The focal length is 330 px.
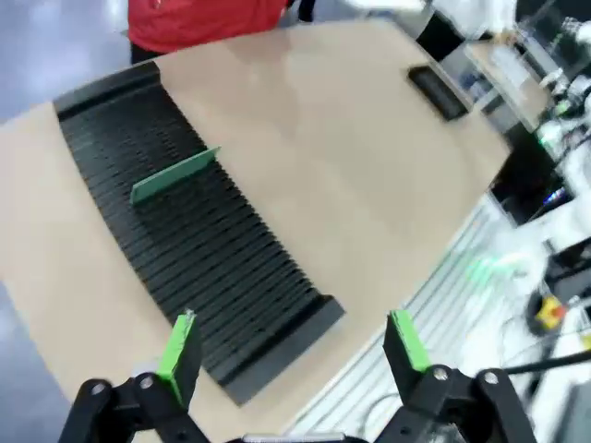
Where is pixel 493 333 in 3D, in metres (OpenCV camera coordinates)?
(0.519, 0.280, 0.736)

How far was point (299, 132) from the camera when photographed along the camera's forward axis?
1.853ft

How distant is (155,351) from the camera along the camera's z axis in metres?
0.336

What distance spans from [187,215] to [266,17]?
498 millimetres

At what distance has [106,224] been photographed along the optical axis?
0.374 meters

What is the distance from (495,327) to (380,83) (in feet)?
2.263

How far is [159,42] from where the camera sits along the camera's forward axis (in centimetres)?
60.3

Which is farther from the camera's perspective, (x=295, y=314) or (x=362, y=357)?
(x=362, y=357)

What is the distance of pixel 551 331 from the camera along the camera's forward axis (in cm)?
79.3

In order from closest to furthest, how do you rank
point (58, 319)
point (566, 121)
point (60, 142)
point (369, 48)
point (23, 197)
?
1. point (58, 319)
2. point (23, 197)
3. point (60, 142)
4. point (369, 48)
5. point (566, 121)

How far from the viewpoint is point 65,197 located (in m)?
0.368

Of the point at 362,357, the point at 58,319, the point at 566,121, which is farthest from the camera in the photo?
the point at 566,121

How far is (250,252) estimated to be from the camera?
1.370 feet

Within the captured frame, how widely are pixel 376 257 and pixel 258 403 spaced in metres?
0.283

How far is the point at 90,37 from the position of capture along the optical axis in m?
1.364

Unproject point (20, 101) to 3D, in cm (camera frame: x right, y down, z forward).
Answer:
(-125.8, -57.2, 108.0)

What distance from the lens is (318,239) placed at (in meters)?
0.491

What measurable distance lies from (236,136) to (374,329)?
1.189 ft

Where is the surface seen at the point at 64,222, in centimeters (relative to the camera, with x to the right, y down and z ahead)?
(-29.4, -0.5, 35.6)

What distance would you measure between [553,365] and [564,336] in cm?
48.1

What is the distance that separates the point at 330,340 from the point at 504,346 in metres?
0.616

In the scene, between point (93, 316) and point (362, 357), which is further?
point (362, 357)

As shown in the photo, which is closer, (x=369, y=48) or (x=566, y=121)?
(x=369, y=48)
